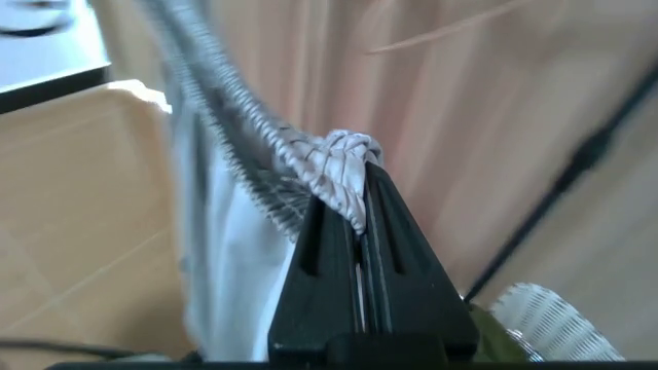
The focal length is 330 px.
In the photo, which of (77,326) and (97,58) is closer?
(77,326)

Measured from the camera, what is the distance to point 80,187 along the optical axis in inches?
46.94

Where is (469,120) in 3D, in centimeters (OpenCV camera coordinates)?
(31.9, -14.6, 75.0)

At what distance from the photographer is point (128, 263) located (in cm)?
102.1

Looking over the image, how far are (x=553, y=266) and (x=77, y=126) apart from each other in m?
1.797

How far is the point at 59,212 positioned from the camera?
1110mm

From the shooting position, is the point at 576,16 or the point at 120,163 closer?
the point at 576,16

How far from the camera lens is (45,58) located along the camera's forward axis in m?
1.541

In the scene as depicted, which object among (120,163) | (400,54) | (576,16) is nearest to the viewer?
(576,16)

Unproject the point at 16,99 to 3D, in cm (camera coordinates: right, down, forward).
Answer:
(-139.0, -38.6, 147.0)

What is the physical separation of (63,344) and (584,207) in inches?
51.89

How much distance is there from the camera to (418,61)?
28.37 inches

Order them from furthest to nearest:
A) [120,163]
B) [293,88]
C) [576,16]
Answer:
[120,163]
[293,88]
[576,16]

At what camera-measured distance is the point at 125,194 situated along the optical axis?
3.922 feet

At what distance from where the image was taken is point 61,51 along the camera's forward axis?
5.005ft

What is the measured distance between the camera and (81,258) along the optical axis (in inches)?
39.68

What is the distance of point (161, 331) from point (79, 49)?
4.535ft

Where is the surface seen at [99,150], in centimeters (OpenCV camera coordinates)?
(-91.7, -14.0, 132.4)

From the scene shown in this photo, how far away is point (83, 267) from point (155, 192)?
33.3 centimetres

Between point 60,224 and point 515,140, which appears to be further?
point 60,224

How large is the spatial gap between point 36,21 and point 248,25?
118.4 centimetres

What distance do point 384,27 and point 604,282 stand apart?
0.813 meters

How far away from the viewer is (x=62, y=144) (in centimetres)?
132.2
